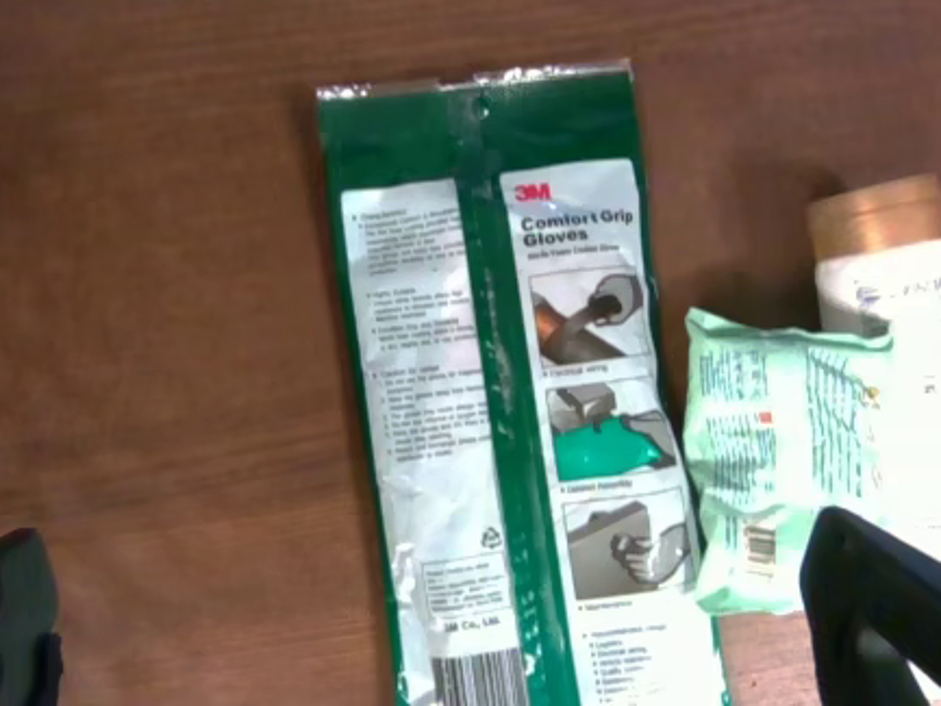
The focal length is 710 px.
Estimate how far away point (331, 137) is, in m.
0.308
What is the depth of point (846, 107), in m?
0.327
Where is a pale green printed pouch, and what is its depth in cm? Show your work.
Pixel: (789, 420)
Endpoints: (784, 610), (790, 330)
Size in pixels = √((790 - 784)² + (610 - 330)²) = 280 px
Real size ≈ 11.2 cm
Distance from the camera = focal length × real size / size in pixels = 710 × 11.2 / 280 = 28.4 cm
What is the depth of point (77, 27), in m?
0.321
